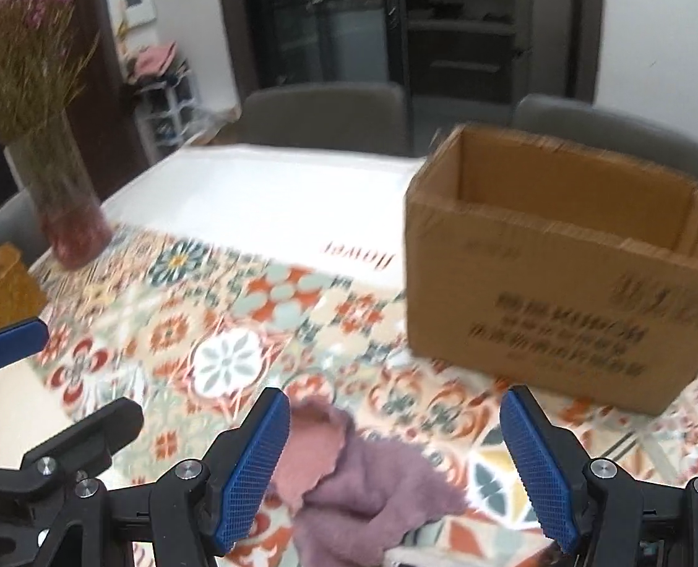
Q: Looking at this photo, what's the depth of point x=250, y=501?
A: 81 mm.
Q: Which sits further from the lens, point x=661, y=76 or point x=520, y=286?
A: Point x=661, y=76.
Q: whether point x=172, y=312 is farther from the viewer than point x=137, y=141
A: No.
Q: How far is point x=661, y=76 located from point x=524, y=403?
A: 1369 mm.
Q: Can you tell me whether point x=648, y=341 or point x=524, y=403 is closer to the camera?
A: Point x=524, y=403.
